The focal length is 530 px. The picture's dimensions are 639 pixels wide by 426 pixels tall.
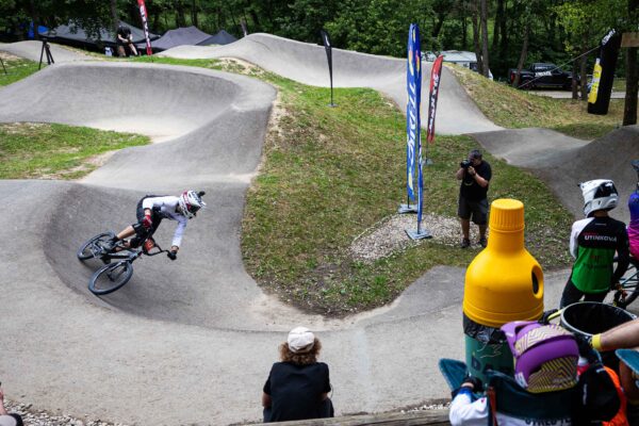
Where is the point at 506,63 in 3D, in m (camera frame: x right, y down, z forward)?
(15.82, -12.66, 44.59)

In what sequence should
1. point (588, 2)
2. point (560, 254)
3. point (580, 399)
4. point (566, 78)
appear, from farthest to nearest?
point (566, 78), point (588, 2), point (560, 254), point (580, 399)

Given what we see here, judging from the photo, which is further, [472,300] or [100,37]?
[100,37]

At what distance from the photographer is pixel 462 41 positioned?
165 feet

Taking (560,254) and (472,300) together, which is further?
(560,254)

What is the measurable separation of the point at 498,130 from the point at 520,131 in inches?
29.9

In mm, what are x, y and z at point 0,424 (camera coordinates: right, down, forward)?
(-2066, 1369, 3412)

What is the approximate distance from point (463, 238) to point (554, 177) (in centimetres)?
471

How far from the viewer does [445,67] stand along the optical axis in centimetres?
2519

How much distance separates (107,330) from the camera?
6727 millimetres

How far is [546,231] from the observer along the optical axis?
11.4 m

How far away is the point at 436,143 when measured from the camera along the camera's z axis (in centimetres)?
1769

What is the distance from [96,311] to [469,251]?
6.90 m

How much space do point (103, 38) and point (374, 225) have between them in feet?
122

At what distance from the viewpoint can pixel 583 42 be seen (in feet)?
85.2

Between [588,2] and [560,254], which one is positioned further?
[588,2]

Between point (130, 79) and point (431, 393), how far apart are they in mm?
20659

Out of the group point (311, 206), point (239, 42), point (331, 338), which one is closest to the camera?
point (331, 338)

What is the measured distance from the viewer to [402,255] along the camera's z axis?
10688 mm

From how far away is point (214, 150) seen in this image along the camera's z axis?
14.9 m

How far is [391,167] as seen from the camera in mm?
15344

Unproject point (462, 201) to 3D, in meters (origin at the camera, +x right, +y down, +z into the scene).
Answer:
(2.75, -0.21, 10.12)

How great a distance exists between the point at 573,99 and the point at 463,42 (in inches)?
849
